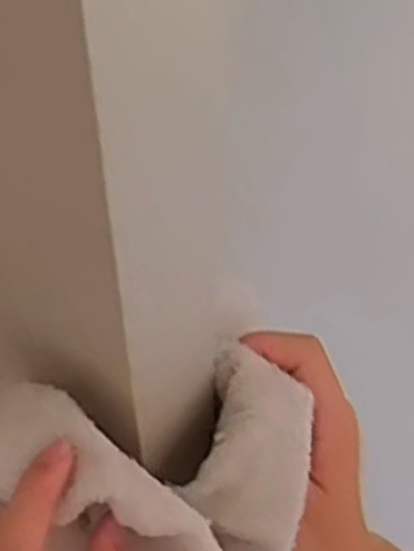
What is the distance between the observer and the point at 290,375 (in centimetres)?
40.4

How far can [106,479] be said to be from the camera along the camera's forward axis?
33.3 cm

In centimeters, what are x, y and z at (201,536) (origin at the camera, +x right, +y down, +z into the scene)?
(-0.2, 10.3, 35.9)

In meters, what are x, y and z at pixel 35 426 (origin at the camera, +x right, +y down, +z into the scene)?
(-0.064, 0.057, 0.345)

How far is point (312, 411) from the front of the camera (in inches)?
15.68

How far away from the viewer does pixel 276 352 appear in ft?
1.325

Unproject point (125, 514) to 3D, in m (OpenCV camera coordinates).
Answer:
(-0.030, 0.088, 0.336)

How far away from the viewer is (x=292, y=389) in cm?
39.3

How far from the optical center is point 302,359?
1.324 feet

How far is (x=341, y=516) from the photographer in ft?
1.346

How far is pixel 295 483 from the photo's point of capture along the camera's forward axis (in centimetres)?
38.8

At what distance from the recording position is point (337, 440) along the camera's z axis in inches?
16.10
